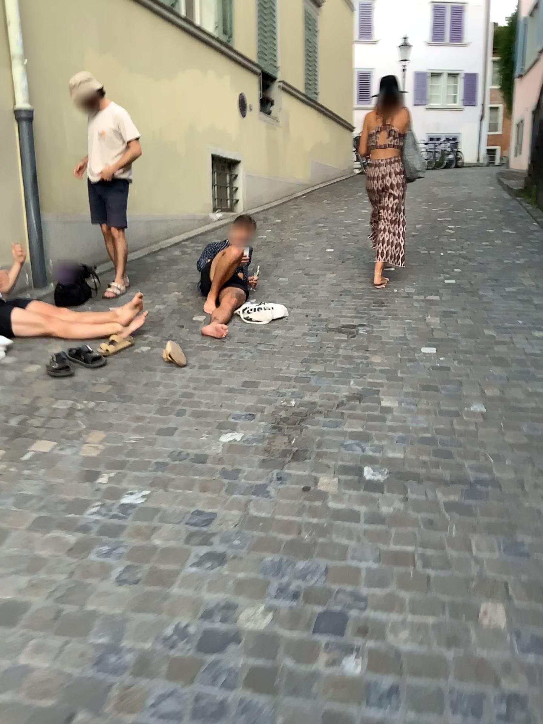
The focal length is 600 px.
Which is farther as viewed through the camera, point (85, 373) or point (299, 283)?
point (299, 283)

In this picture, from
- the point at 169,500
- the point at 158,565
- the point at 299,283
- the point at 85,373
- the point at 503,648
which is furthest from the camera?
the point at 299,283

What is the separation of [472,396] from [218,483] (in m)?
1.44

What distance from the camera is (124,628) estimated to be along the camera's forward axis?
1.63 m

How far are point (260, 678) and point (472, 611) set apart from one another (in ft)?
2.07

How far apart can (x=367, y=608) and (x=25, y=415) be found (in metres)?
1.87

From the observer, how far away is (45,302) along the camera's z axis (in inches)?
168

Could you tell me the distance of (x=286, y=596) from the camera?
1.74 m

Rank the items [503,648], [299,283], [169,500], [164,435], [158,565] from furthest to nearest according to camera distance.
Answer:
[299,283]
[164,435]
[169,500]
[158,565]
[503,648]

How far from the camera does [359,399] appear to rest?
9.86ft

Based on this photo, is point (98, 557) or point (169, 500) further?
point (169, 500)

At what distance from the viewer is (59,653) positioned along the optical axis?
5.10ft

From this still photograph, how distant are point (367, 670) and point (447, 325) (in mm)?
2887

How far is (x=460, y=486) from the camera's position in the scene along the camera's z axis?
2264 millimetres

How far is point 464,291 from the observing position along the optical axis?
4.77 meters

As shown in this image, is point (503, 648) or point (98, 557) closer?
point (503, 648)

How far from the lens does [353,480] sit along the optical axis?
91.1 inches

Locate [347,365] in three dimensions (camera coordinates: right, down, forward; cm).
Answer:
(44, 6, 343)

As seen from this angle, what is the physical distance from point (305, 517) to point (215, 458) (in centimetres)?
53

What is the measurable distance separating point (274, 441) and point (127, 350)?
57.9 inches

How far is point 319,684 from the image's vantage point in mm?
1452

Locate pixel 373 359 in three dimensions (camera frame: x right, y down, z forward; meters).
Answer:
(0.60, 0.03, 3.50)

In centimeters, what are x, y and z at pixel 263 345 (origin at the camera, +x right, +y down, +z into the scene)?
(-5, -6, 376)
